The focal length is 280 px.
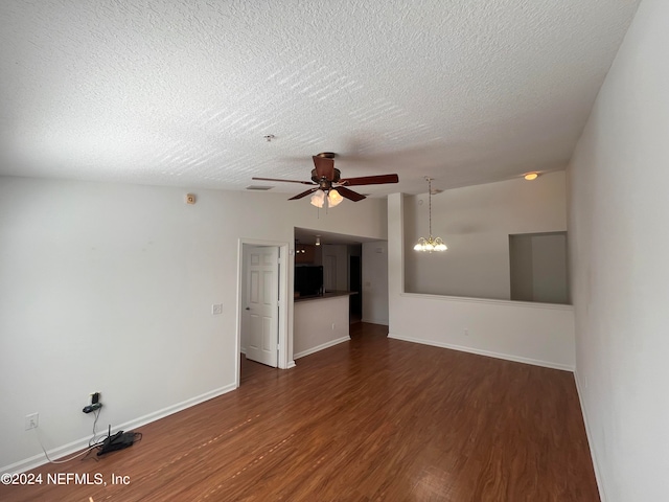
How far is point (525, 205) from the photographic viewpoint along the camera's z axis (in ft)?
17.0

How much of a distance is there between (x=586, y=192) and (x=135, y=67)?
3.47 meters

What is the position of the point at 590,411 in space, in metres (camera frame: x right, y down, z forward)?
(2.38, 1.49, 2.57)

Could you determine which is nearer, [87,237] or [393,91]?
[393,91]

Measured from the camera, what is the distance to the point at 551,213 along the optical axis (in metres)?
4.91

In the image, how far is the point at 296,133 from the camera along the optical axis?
2.12m

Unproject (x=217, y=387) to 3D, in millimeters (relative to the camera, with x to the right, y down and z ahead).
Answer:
(-1534, 1795, 3633)

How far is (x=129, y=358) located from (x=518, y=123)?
4.37 metres

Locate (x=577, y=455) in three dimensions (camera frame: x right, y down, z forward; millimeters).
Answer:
(2125, 1787, 2414)

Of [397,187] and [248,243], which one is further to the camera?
[397,187]

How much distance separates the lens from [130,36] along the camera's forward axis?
1.09m

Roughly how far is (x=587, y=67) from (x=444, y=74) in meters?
0.82

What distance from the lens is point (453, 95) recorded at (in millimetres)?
1759

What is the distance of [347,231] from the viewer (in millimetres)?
5582

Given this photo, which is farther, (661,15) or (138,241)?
(138,241)

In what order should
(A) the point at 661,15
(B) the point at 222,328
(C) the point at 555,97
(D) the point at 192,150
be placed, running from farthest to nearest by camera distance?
(B) the point at 222,328
(D) the point at 192,150
(C) the point at 555,97
(A) the point at 661,15

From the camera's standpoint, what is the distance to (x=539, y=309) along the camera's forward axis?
4.49 metres

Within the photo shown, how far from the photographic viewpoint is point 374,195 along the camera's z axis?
5.62 m

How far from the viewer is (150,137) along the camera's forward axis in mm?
1949

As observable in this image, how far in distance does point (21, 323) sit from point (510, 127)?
451cm

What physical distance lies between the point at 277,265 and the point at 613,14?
4170 mm

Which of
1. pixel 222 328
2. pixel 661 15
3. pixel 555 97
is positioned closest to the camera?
pixel 661 15

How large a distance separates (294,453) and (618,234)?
2876 millimetres
